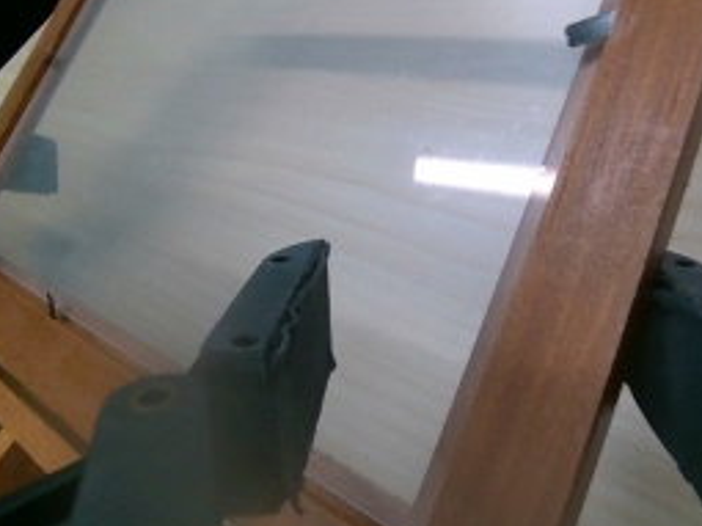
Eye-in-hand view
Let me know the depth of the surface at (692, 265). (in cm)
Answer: It's 8.2 cm away.
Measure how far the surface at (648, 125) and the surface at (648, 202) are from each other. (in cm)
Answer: I get 1.2 cm.
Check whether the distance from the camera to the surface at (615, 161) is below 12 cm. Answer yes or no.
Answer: yes
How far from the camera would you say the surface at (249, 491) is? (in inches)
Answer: It's roughly 3.1 in from the lens.
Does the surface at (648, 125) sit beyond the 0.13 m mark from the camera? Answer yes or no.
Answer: no
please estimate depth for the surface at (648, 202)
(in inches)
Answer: I'd say 3.0 in.
